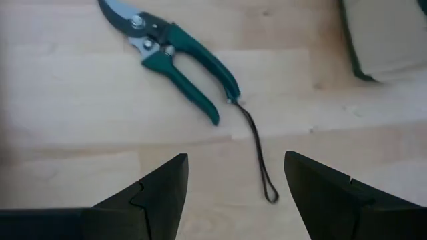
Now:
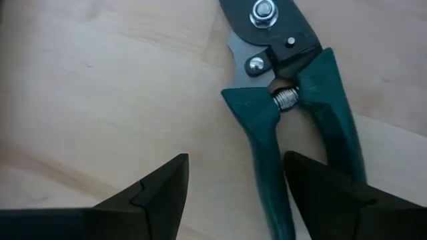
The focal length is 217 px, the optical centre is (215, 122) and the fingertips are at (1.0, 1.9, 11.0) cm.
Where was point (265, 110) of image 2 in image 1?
[164, 59]
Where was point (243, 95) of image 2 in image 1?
[151, 58]
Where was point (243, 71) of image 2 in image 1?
[144, 49]
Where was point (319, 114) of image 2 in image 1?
[187, 49]
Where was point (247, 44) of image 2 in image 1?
[138, 37]
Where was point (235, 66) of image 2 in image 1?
[139, 49]
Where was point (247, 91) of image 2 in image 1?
[152, 56]
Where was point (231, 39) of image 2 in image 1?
[130, 39]
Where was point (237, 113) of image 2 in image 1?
[152, 68]
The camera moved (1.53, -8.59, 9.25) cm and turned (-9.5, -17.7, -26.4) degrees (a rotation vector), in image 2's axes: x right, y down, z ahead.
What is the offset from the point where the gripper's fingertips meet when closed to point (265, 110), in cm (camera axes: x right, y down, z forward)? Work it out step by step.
Match in image 1: (164, 59)
Lens distortion: small
Without the rotation = (164, 59) rotated by (9.5, 17.7, 26.4) degrees = (273, 17)
Shift in y = 17 − 110 = -93 px
Pixels from centre = 17 − 122 = -105 px
Depth = (focal length × move down − pixels from centre × move ahead) / shift = (217 × (-8.59) − (-105) × 9.25) / (-93) = (-1864.03 − (-971.25)) / (-93) = -892.78 / (-93) = 9.6 cm
Right of the camera = (x − centre x) × depth / focal length = (265 − 215) × 9.6 / 217 = 2.2 cm
Down from the camera = (y − centre y) × depth / focal length = (110 − 122) × 9.6 / 217 = -0.5 cm
From the fingertips = (right, down, depth) − fingertips = (2.2, -0.5, 9.6) − (1.0, 1.9, 11.0) = (1.2, -2.4, -1.4) cm
Between the fingers? no
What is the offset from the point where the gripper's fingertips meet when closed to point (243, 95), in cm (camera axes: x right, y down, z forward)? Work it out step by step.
Match in image 1: (151, 58)
Lens distortion: small
Without the rotation = (151, 58) rotated by (9.5, 17.7, 26.4) degrees = (261, 11)
Shift in y = 11 − 95 = -84 px
Pixels from centre = 11 − 122 = -111 px
Depth = (focal length × move down − pixels from centre × move ahead) / shift = (217 × (-8.59) − (-111) × 9.25) / (-84) = (-1864.03 − (-1026.75)) / (-84) = -837.28 / (-84) = 10.0 cm
Right of the camera = (x − centre x) × depth / focal length = (243 − 215) × 10.0 / 217 = 1.3 cm
Down from the camera = (y − centre y) × depth / focal length = (95 − 122) × 10.0 / 217 = -1.2 cm
From the fingertips = (right, down, depth) − fingertips = (1.3, -1.2, 10.0) − (1.0, 1.9, 11.0) = (0.3, -3.1, -1.0) cm
Between the fingers? no
